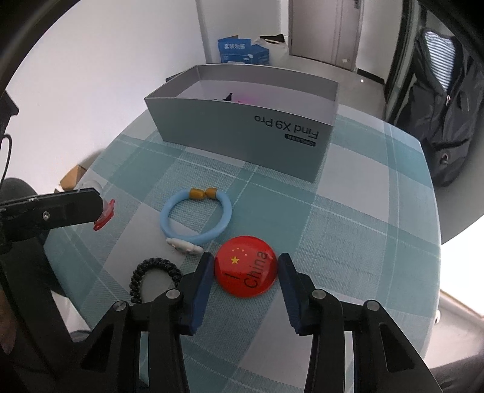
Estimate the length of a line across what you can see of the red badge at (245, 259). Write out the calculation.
Physical size ≈ 4.2 cm
Endpoints: (245, 235), (245, 298)
Apparent size = 298 − 235 = 63 px
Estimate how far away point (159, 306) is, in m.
0.065
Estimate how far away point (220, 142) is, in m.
0.163
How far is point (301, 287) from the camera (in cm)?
8.2
